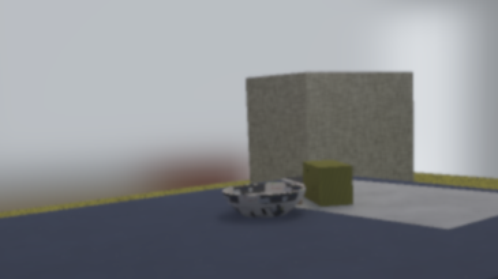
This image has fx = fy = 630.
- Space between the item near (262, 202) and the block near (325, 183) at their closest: 3 cm
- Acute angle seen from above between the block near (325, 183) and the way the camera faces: 8°
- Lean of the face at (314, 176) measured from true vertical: 0°
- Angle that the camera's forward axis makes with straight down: 87°
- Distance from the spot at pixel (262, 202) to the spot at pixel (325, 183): 13 cm
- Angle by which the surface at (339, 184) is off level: 90°
